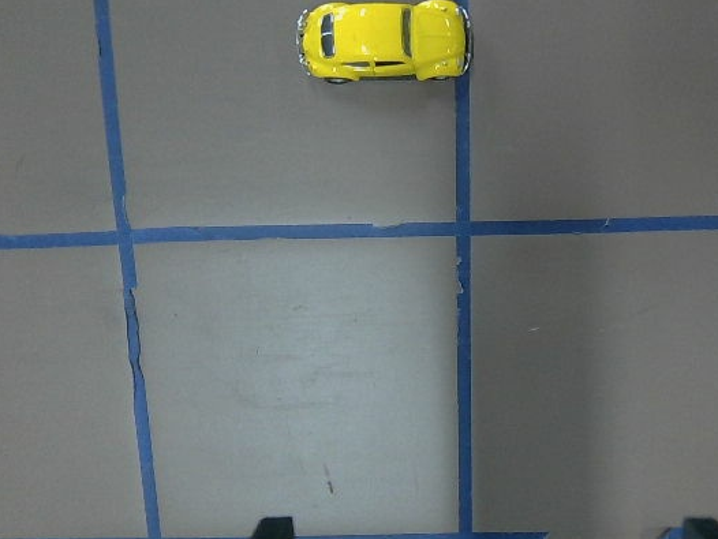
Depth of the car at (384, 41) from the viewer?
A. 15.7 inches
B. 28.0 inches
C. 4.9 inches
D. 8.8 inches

A

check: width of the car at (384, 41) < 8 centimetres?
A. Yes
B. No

A

